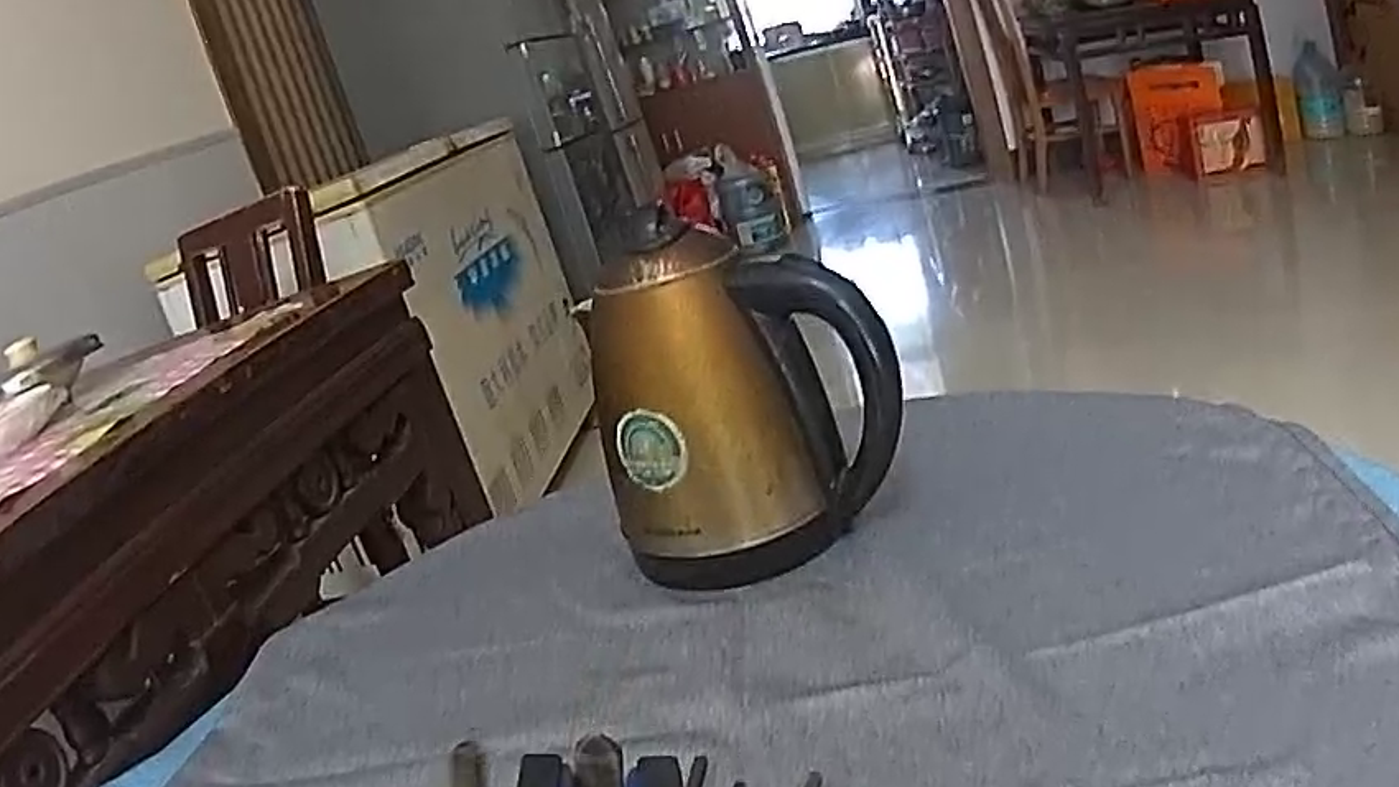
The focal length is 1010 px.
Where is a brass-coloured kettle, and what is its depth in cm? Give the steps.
Location: (734, 483)
Edges: (730, 239), (769, 575)
Apparent size = √((769 − 730)² + (575 − 239)²) = 338 px
Real size ≈ 21.0 cm
Depth = focal length × real size ÷ apparent size = 1010 × 21.0 ÷ 338 = 62.8 cm
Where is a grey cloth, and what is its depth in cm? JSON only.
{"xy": [1174, 751], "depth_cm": 38.4}
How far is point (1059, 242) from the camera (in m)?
3.122
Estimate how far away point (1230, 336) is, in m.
2.101
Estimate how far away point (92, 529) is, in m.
0.659
